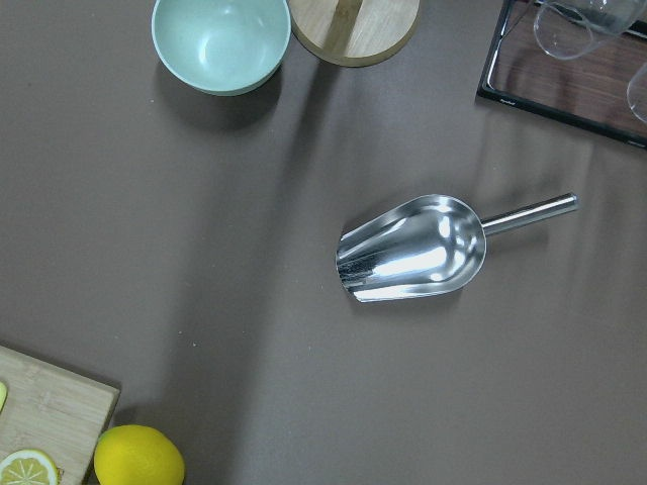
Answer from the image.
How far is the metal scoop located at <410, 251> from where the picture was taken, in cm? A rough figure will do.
~47 cm.

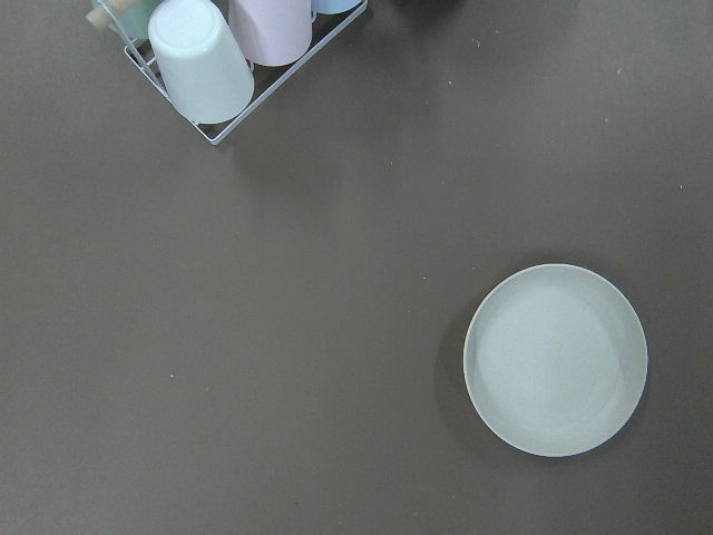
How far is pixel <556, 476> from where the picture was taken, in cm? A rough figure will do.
~56 cm.

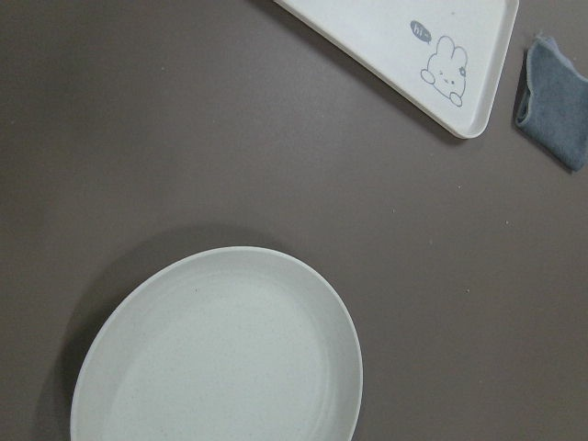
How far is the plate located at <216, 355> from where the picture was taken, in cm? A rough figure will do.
~31 cm.

